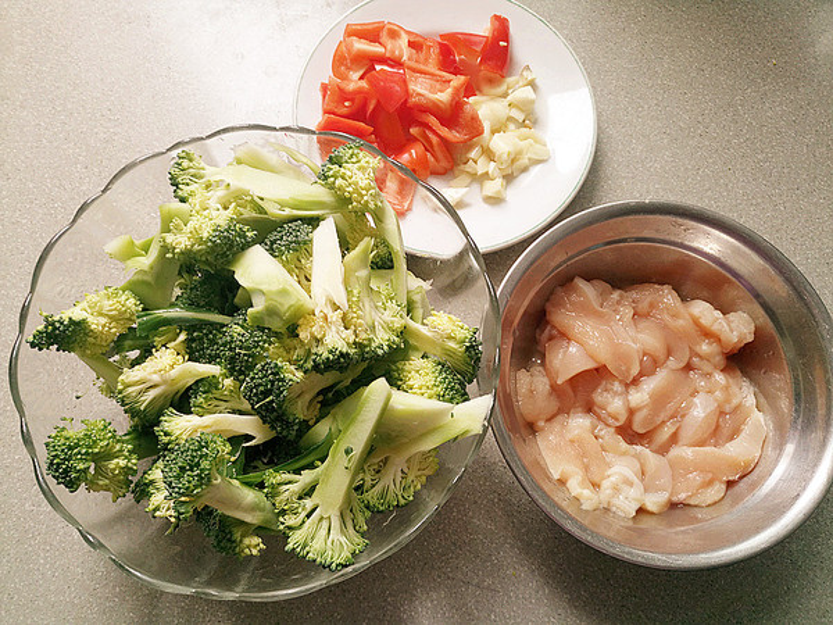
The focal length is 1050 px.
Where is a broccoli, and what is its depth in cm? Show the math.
Position in the image: (331, 489)
Endpoints: (303, 557), (381, 378)
Size in the image = √((381 − 303)² + (557 − 378)²) = 195 px
Physical size ≈ 9.3 cm
Depth = focal length × physical size / size in the image = 1050 × 9.3 / 195 = 50.1 cm
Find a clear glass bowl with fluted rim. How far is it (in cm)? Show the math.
Position in the image: (81, 396)
Endpoints: (22, 438), (493, 292)
Size in the image = √((493 − 22)² + (438 − 292)²) = 493 px
Physical size ≈ 25.3 cm
Depth = focal length × physical size / size in the image = 1050 × 25.3 / 493 = 53.9 cm
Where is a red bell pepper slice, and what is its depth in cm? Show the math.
Position in the image: (454, 122)
Endpoints: (414, 117), (482, 125)
Size in the image = √((482 − 414)² + (125 − 117)²) = 68 px
Physical size ≈ 4.2 cm
Depth = focal length × physical size / size in the image = 1050 × 4.2 / 68 = 64.9 cm
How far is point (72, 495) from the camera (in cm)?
53.0
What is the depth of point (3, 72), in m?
0.682
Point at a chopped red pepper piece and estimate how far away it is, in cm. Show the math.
Position in the image: (496, 46)
Endpoints: (492, 71), (500, 15)
Size in the image = √((500 − 492)² + (71 − 15)²) = 57 px
Physical size ≈ 3.5 cm
Depth = focal length × physical size / size in the image = 1050 × 3.5 / 57 = 64.5 cm
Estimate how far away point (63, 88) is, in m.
0.679
